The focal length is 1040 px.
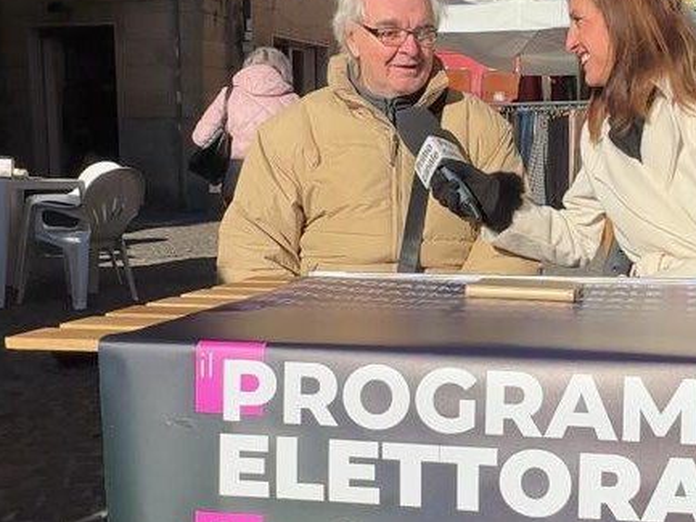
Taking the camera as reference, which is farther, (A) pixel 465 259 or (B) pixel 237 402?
(A) pixel 465 259

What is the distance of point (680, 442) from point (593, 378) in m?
0.14

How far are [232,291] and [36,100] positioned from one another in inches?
541

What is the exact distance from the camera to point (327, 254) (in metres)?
2.66

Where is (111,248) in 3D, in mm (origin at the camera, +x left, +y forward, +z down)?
(1508, 7480, -87)

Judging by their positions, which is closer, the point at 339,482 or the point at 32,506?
the point at 339,482

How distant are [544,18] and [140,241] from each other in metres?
4.50

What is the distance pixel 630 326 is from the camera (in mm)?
1419

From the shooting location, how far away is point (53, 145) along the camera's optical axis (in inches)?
598

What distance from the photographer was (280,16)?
1553cm

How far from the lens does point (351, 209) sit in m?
2.66

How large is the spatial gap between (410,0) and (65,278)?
590 cm

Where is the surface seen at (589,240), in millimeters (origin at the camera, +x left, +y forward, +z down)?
(-602, 2543, -53)

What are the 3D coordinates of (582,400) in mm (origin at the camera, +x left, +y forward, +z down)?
(-295, 1279, 177)

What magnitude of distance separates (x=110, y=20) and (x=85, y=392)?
10.0 meters

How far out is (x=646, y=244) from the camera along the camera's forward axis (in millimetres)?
2281

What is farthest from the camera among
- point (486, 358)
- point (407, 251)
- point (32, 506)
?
point (32, 506)

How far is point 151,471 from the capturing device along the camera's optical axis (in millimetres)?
1518

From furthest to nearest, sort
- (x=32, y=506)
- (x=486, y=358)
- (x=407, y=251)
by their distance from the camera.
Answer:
(x=32, y=506) > (x=407, y=251) > (x=486, y=358)

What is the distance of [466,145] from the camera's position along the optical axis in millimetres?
2725

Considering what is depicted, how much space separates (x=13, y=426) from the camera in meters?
4.66

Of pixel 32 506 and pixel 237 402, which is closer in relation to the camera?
pixel 237 402

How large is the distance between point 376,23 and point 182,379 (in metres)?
1.40
